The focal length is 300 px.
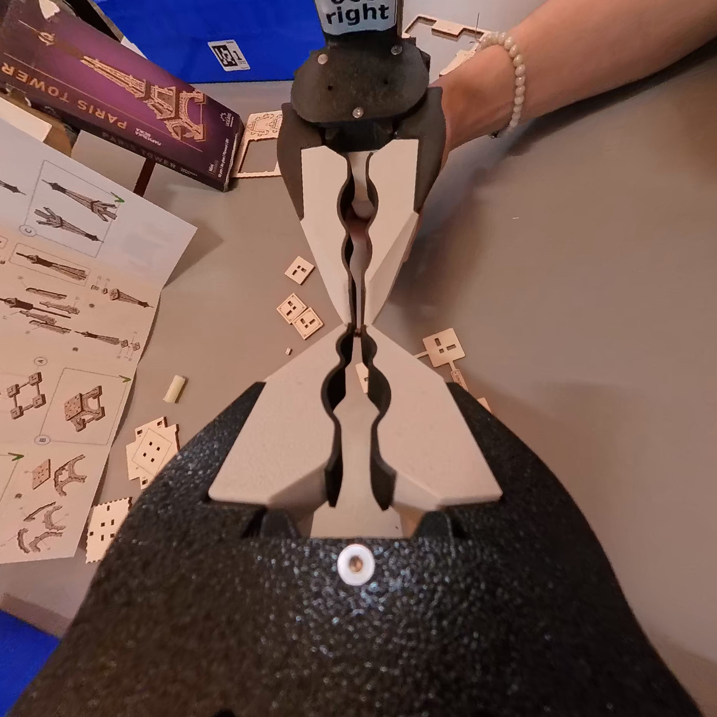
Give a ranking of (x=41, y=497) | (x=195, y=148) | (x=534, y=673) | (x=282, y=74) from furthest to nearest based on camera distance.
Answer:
(x=282, y=74), (x=195, y=148), (x=41, y=497), (x=534, y=673)

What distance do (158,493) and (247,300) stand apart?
259 millimetres

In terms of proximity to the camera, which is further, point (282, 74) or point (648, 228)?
point (282, 74)

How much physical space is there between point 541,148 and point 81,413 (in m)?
0.476

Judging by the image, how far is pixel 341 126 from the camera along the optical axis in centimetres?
16.3

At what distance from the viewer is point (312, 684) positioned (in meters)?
0.039

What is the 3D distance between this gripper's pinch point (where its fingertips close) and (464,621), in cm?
12.2

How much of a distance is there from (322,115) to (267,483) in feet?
0.604

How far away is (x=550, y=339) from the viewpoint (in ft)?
0.726

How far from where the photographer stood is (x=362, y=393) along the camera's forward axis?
247 millimetres

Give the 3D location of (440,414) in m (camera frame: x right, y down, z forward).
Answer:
(0.023, 0.016, 0.085)

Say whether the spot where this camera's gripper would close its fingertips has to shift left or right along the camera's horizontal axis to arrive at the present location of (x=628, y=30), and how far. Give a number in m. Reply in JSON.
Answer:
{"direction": "right", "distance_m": 0.188}

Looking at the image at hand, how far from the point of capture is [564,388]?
8.30 inches

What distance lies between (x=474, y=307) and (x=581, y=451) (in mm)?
123

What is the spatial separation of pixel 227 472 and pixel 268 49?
458 millimetres

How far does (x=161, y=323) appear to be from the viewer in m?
0.319

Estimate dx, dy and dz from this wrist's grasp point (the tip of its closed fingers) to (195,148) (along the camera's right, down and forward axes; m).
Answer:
(-0.172, -0.208, 0.165)

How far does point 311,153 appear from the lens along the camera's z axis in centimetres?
16.3

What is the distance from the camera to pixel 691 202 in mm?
220

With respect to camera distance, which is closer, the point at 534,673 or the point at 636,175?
the point at 534,673

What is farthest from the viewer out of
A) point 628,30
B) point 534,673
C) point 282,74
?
point 282,74

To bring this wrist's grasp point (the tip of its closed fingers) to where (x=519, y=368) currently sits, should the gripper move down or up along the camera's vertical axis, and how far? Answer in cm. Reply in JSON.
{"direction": "down", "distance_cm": 2.2}

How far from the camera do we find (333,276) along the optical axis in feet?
0.507

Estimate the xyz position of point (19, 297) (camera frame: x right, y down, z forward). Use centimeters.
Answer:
(-28.6, -5.2, 25.4)

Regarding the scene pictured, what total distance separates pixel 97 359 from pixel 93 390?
1.17 inches

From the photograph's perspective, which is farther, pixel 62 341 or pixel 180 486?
pixel 62 341

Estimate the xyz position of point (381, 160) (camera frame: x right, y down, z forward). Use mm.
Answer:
(12, -104, 157)
